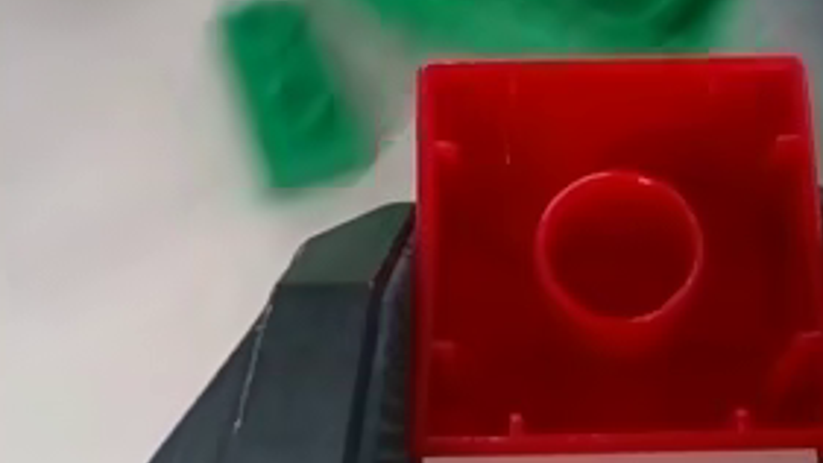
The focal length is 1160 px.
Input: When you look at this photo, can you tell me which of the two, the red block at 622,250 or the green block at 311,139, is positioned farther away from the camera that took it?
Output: The green block
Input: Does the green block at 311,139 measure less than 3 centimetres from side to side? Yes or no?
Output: Yes
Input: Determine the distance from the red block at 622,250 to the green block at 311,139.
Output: ~109 millimetres
